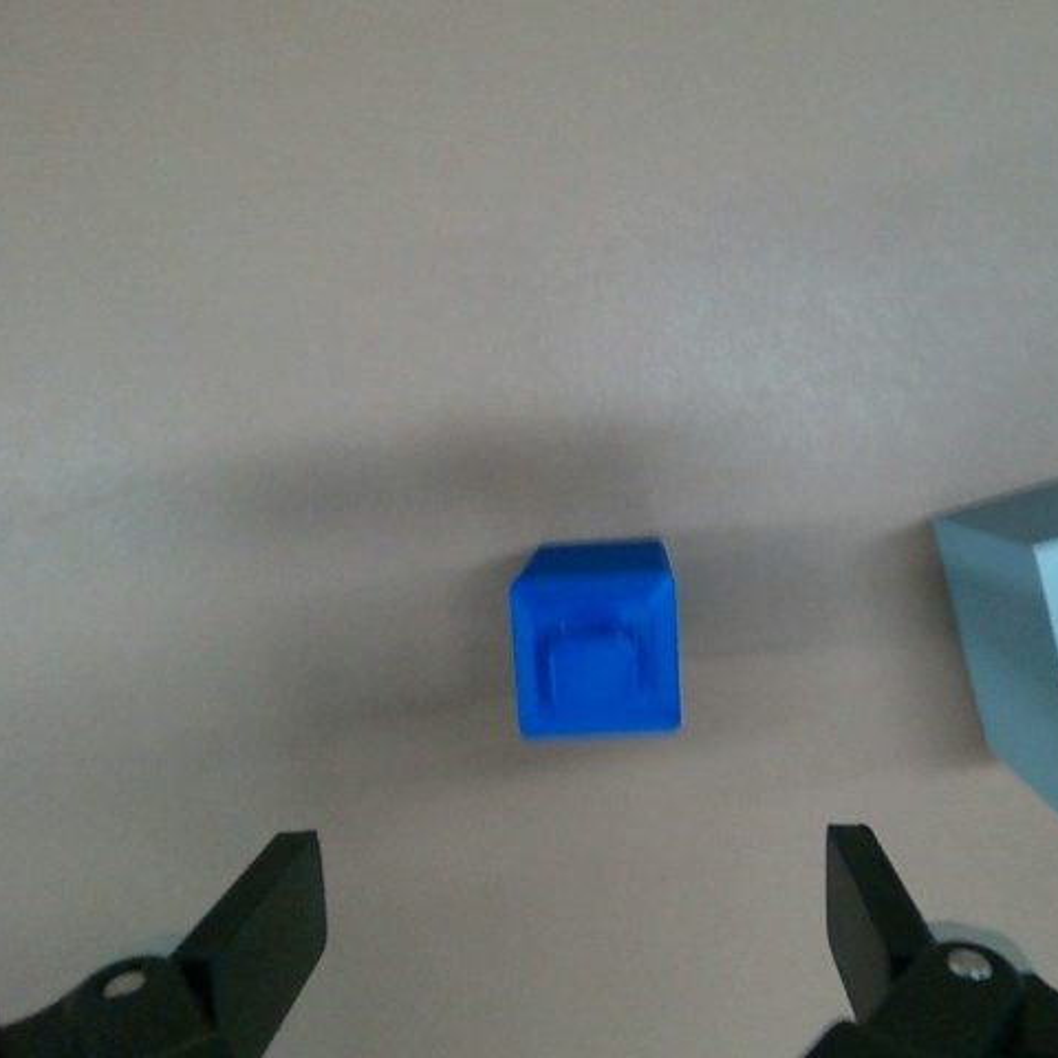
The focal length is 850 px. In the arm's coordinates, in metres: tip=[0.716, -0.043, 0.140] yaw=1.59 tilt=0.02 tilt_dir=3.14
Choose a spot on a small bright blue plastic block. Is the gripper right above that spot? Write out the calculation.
Small bright blue plastic block: pixel (598, 642)
Going straight down, the gripper lands at: (598, 713)
Gap right in the image ~ 0.000 m
Gap up in the image ~ 0.019 m
Image right, in the arm's axes = (cos(yaw), sin(yaw)) = (cos(1.59), sin(1.59)) = (-0.019, 1.000)
Image up, in the arm's axes = (-sin(yaw), cos(yaw)) = (-1.000, -0.019)
Move = gap right * image right + gap up * image up = 0.000 * (-0.019, 1.000) + 0.019 * (-1.000, -0.019) = (-0.019, 0.000) m
Goal = tip + move = (0.716, -0.043) + (-0.019, 0.000) = (0.697, -0.043) m
Distance to move = sqrt((-0.019)**2 + 0.000**2) = 0.019 m
Lined up (within 0.02 m)? 0.019 < 0.02, so yes
